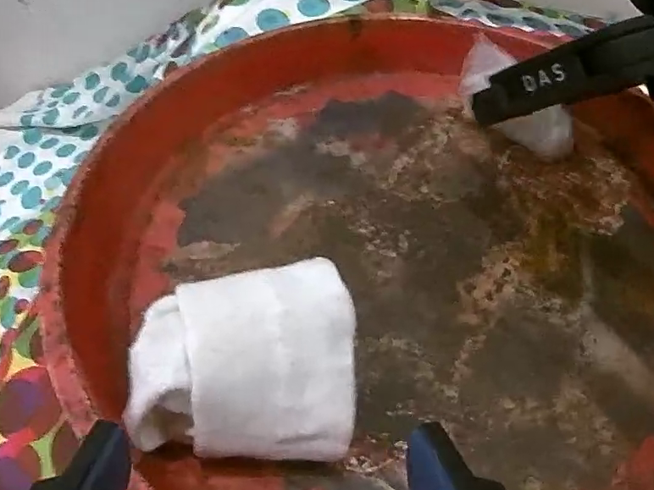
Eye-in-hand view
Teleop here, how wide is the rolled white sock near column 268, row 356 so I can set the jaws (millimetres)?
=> 64 millimetres
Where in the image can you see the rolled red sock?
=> I don't see the rolled red sock anywhere in the frame.
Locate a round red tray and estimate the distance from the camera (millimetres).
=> column 73, row 246, 194 millimetres
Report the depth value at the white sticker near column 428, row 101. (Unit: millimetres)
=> This image doesn't seem to have a white sticker in it.
